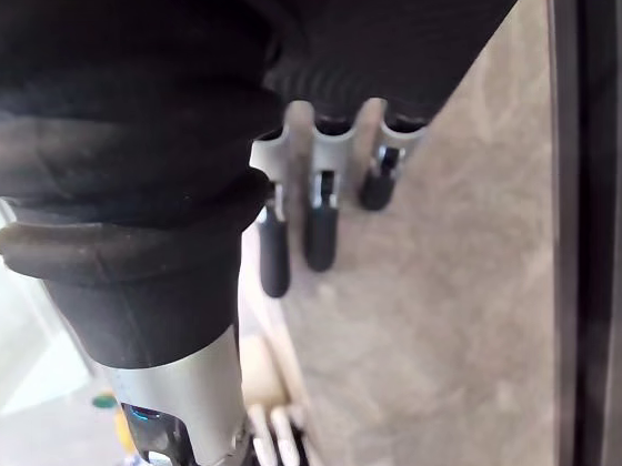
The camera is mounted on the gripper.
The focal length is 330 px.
Q: Which is more close to camera, the point at (x=499, y=346) or the point at (x=323, y=147)? Reply in plain English.
A: The point at (x=323, y=147) is closer to the camera.
Q: I'd like the distance from the camera to the point at (x=206, y=323). Give it in cm. Reply in plain English.
A: The depth is 7.4 centimeters.
Q: Kindly provide the distance between the point at (x=217, y=213) and the point at (x=499, y=346). Give it in cm. Reply in plain English.
A: 24.1 centimeters
Q: Need depth of the point at (x=307, y=66) from the camera. Give it in cm. Reply in plain English.
A: 6.5 centimeters.
Q: Estimate how far from the lens the point at (x=418, y=59) is. Give it in cm. Reply in plain English.
A: Approximately 6.9 centimeters.
Q: Give the depth of the point at (x=360, y=72) relative to the camera. Give it in cm. Reply in plain English.
A: Looks like 7.0 centimeters.
